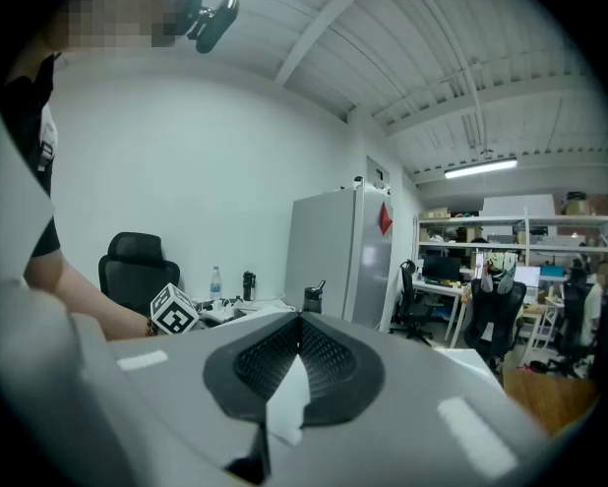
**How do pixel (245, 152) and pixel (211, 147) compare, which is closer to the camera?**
Pixel (211, 147)

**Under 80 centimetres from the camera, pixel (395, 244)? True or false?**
False

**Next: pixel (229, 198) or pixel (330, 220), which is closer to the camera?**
Pixel (330, 220)

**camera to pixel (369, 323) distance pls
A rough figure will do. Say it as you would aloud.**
Seventy-nine centimetres

